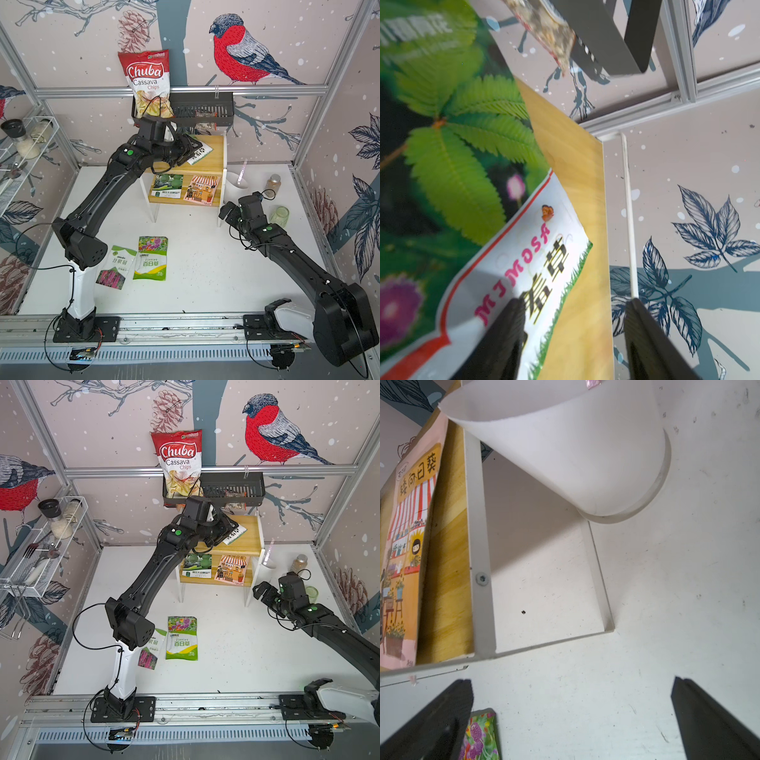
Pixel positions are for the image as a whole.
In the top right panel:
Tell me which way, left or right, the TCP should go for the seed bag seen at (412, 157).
The answer is left.

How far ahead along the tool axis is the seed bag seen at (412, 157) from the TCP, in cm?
Approximately 0.5 cm.

